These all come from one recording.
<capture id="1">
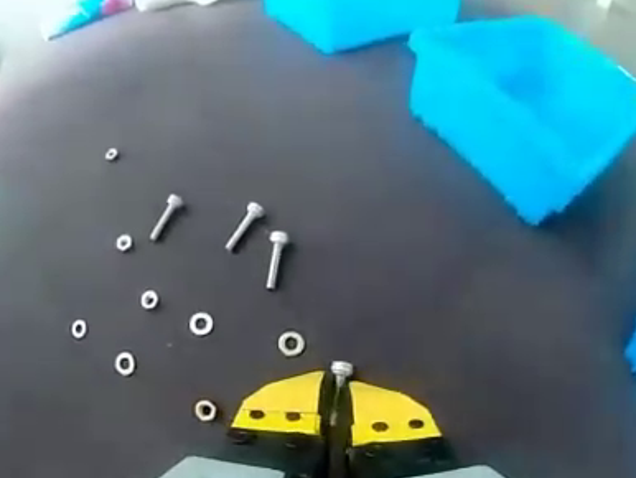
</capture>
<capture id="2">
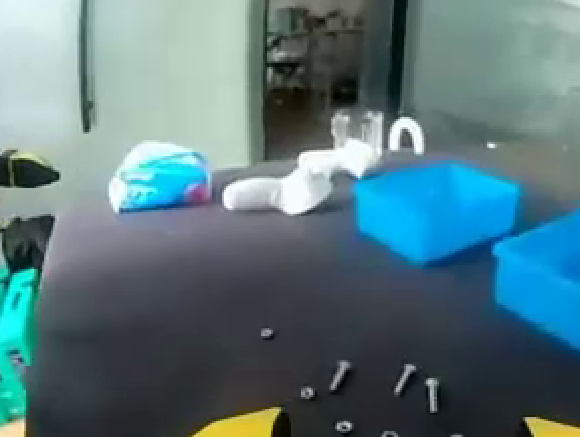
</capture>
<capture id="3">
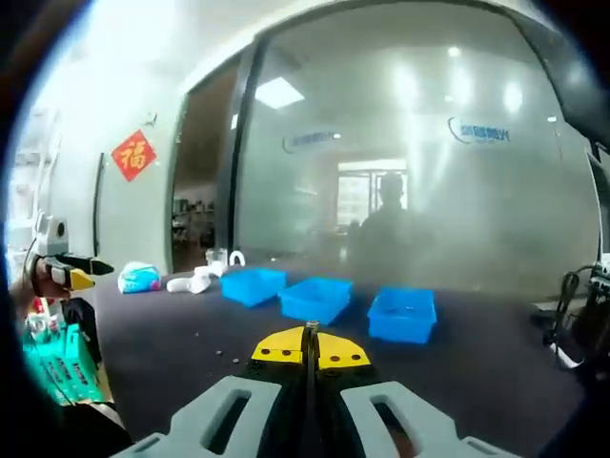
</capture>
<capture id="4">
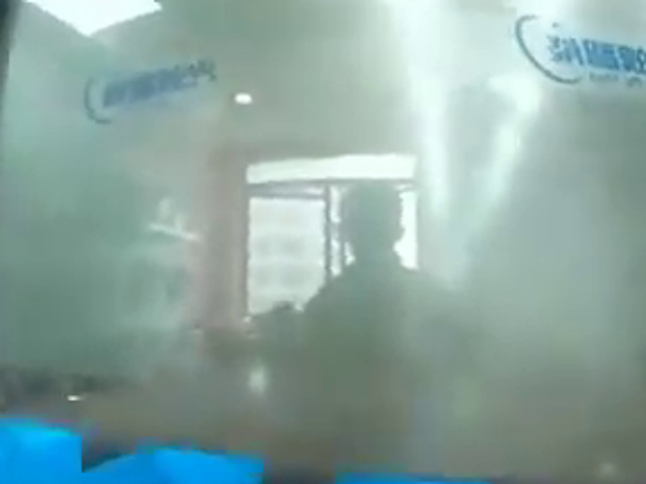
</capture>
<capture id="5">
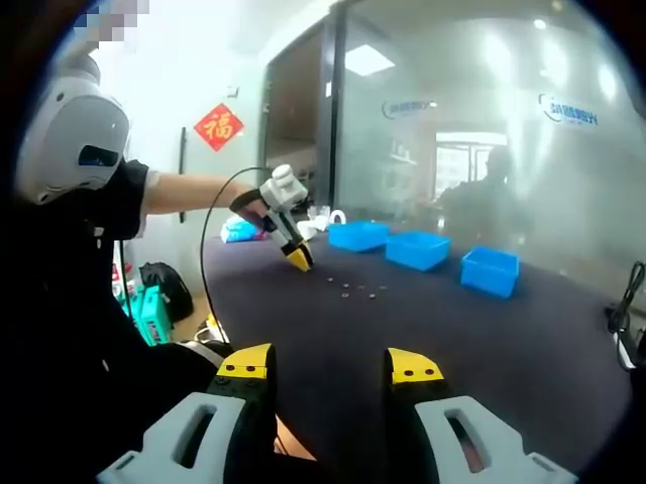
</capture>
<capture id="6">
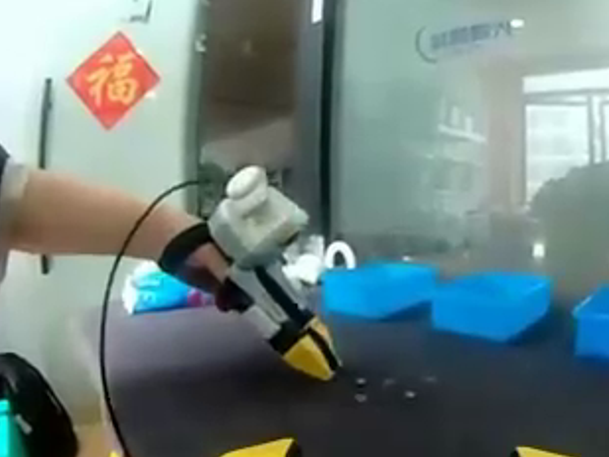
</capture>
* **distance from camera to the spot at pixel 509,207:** 73.2 cm
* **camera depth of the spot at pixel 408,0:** 88.5 cm
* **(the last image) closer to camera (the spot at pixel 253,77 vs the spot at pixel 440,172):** the spot at pixel 440,172
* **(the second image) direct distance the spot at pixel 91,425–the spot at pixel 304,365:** 15.0 cm
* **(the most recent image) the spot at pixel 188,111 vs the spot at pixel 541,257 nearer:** the spot at pixel 541,257
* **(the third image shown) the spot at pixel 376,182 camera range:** 63.0 cm
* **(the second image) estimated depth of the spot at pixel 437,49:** 77.7 cm
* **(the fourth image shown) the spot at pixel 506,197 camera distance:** 53.6 cm
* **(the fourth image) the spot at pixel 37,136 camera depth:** 71.9 cm
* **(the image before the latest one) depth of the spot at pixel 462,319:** 24.4 cm
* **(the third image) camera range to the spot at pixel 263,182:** 86.6 cm
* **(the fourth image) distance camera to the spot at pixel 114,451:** 52.1 cm
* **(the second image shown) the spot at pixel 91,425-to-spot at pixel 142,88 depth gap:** 138.4 cm
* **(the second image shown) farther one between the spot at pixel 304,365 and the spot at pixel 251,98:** the spot at pixel 251,98
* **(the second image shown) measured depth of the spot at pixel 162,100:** 165.5 cm
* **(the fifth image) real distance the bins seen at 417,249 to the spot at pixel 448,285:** 10.5 cm
